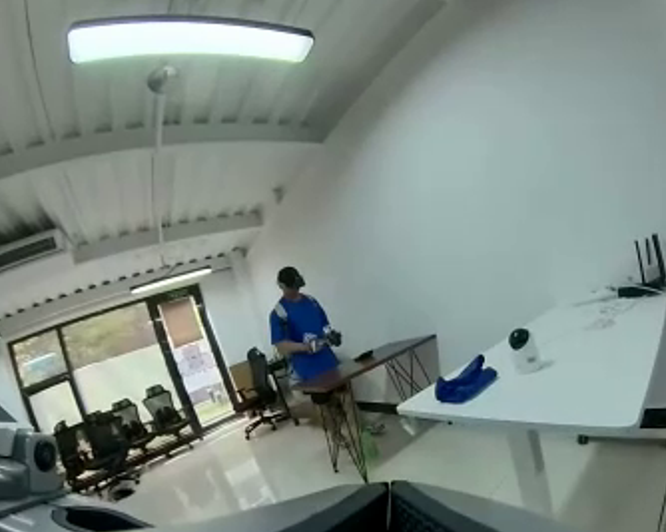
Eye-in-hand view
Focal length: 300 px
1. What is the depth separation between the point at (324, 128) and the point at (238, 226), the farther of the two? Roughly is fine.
roughly 136cm
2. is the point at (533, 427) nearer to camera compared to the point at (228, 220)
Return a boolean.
true
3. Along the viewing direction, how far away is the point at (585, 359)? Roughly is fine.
roughly 51cm
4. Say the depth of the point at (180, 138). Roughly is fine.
roughly 220cm
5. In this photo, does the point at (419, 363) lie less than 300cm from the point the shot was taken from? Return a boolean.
true
